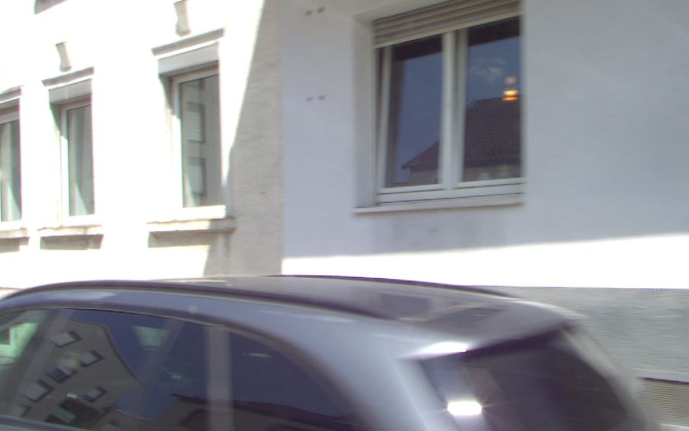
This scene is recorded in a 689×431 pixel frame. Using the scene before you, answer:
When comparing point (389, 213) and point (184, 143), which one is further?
point (184, 143)

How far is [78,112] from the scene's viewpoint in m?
9.63

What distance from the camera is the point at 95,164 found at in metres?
8.45

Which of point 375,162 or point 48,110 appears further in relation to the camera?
point 48,110

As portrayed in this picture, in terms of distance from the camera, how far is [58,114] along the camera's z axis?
30.5 ft

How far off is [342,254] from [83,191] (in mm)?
5274

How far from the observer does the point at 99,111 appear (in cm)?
851

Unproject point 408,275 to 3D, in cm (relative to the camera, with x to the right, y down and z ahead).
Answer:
(57, 50, 551)

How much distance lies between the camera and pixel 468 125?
5603mm

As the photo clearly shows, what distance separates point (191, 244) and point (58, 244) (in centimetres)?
273

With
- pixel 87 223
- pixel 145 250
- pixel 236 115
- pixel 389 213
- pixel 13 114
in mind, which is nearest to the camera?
pixel 389 213

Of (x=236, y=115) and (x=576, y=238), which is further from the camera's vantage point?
(x=236, y=115)

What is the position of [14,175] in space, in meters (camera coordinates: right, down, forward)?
(-5.34, -0.59, 10.85)

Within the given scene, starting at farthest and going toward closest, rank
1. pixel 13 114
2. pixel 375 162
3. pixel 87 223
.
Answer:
pixel 13 114, pixel 87 223, pixel 375 162

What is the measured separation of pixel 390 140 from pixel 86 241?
15.1ft

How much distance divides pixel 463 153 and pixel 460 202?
42cm

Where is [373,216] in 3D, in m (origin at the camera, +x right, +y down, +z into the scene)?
(0.27, 0.01, 5.76)

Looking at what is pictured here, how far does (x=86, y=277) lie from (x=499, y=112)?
591cm

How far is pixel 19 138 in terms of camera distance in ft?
35.9

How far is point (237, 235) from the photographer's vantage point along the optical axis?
22.8 feet

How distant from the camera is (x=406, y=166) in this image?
791 centimetres

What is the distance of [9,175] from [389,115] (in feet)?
24.4

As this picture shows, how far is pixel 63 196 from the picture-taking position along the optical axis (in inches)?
365
